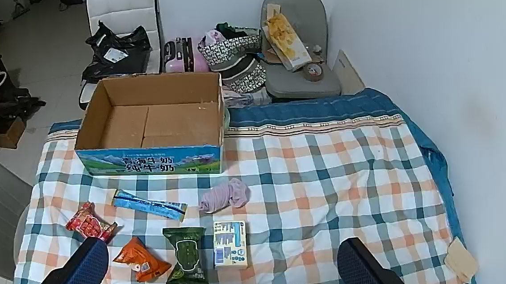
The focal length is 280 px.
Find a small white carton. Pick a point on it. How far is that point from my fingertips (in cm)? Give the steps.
Where the fingertips would meet: at (224, 236), depth ≈ 12.9 cm
Small white carton: at (231, 244), depth ≈ 50.9 cm
Ahead = object depth − fingertip depth = 50.9 − 12.9 = 38.0 cm
Right of the fingertips ≈ 1.5 cm
Down from the fingertips ≈ 12.4 cm
Distance = √(ahead² + right² + down²) = √(38.0² + 1.5² + 12.4²) = 40.0 cm
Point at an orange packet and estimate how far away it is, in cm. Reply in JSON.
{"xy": [141, 259], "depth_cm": 48.5}
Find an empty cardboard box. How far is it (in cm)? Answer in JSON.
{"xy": [154, 125], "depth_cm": 72.8}
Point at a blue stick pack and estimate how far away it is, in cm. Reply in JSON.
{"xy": [149, 204], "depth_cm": 57.9}
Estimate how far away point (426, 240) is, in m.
0.544
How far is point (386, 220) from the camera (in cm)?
58.1
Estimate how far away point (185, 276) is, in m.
0.475
